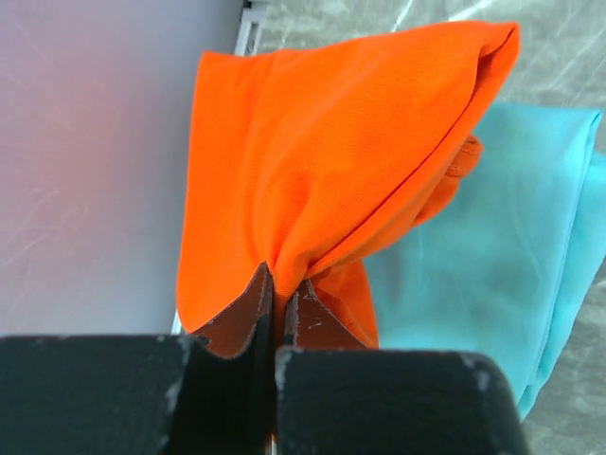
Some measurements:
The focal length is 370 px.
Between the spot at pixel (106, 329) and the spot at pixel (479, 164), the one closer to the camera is the spot at pixel (479, 164).
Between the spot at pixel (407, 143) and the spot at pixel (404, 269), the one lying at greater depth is the spot at pixel (404, 269).
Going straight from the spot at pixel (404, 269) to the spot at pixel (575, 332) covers eleven centimetres.
